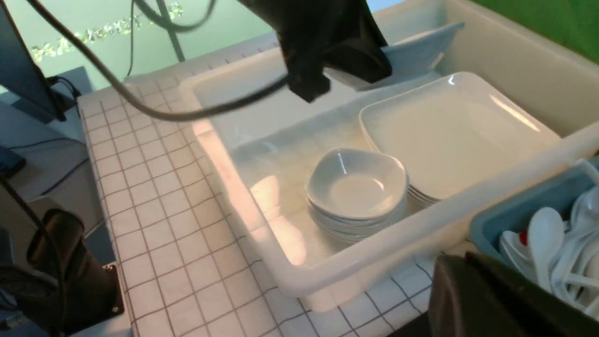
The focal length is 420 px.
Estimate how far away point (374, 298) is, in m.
0.53
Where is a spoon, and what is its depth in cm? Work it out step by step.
Position in the image: (545, 227)
Edges: (528, 244), (557, 251)
Span in the image = sqrt((557 - 528)^2 + (251 - 244)^2) = 30 px
Real span ≈ 3.5 cm
Distance from the camera = focal length * real span / span in the image = 420 * 3.5 / 30 = 49.0 cm
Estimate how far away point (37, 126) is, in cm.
104.3
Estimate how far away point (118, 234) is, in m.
0.64
